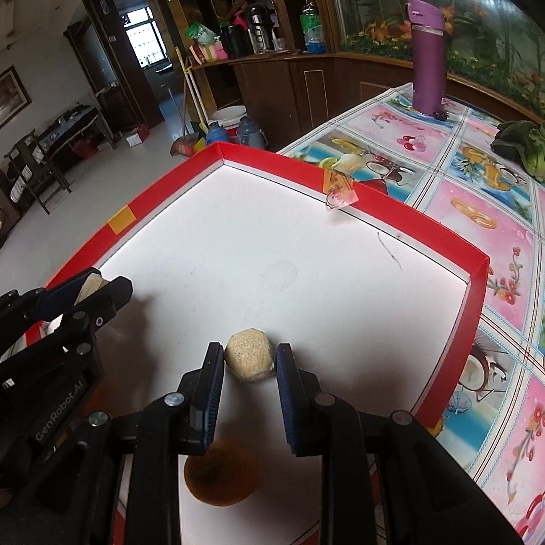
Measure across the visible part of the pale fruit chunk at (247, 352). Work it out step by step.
Real size ≈ 2.5 cm
Edges: (241, 331), (257, 380)
Apparent size = sqrt((257 - 241)^2 + (380 - 331)^2) = 52 px
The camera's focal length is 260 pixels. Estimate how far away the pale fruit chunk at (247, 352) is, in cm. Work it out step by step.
Depth = focal length * real size / apparent size = 260 * 2.5 / 52 = 12.5 cm
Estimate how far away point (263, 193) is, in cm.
21.1
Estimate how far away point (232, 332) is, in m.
0.146
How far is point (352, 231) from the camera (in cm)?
17.0
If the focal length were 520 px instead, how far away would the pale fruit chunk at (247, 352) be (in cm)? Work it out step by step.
Depth = focal length * real size / apparent size = 520 * 2.5 / 52 = 25.0 cm
